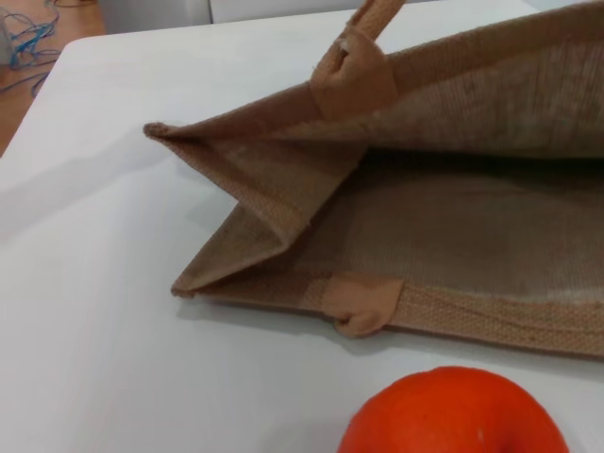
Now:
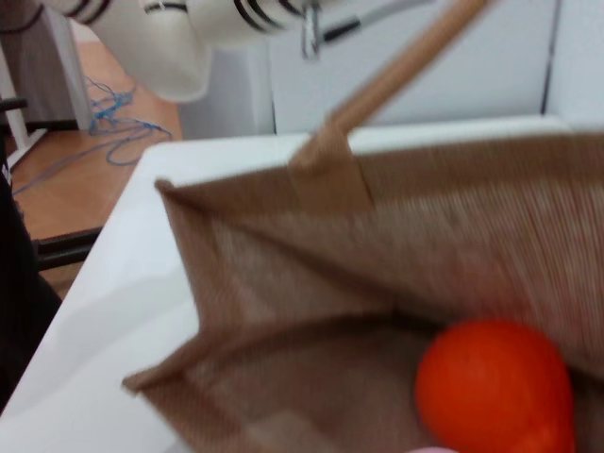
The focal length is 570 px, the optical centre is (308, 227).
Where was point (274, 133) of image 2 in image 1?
[211, 23]
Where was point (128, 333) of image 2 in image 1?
[62, 215]
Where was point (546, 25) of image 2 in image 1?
out of view
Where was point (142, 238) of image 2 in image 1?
[70, 125]
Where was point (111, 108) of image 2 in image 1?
[32, 40]
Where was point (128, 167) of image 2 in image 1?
hidden
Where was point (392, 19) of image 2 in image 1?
out of view
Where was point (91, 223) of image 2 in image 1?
hidden
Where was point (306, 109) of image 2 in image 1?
out of view
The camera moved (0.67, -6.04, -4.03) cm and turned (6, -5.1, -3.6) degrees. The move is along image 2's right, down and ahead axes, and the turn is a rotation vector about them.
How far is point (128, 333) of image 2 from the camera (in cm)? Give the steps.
Same point in image 1: (62, 215)
Lens distortion: small
Without the rotation = (62, 215) rotated by (-6, 5.1, 3.6) degrees = (119, 261)
Disparity in y = 261 − 333 = -72 px
Pixels from centre = 261 − 227 = 34 px
Depth = (focal length × move down − pixels from centre × move ahead) ÷ disparity = (570 × (-6.04) − 34 × (-4.03)) ÷ (-72) = (-3442.8 − (-137.02)) ÷ (-72) = -3305.78 ÷ (-72) = 45.9 cm
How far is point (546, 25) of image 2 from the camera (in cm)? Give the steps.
Same point in image 1: out of view, so can't triangulate
Depth by eye ≈ 80.1 cm
